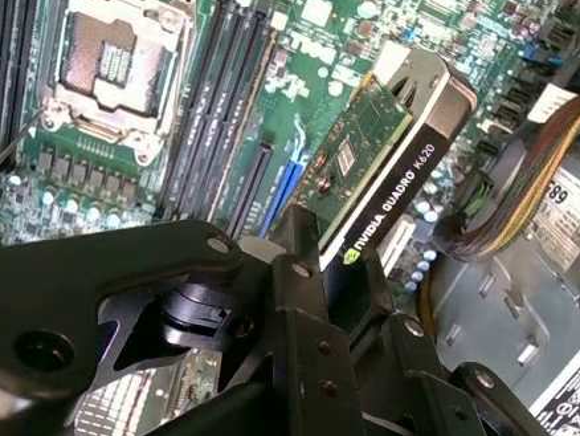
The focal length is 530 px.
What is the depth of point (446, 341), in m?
0.327
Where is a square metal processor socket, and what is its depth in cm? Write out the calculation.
Pixel: (117, 45)
Endpoints: (42, 48), (182, 82)
Apparent size = √((182 - 42)² + (82 - 48)²) = 144 px
True size ≈ 7.8 cm
Distance from the camera = focal length × true size / apparent size = 530 × 7.8 / 144 = 28.7 cm
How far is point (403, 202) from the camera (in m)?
0.130
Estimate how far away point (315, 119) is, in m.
0.313
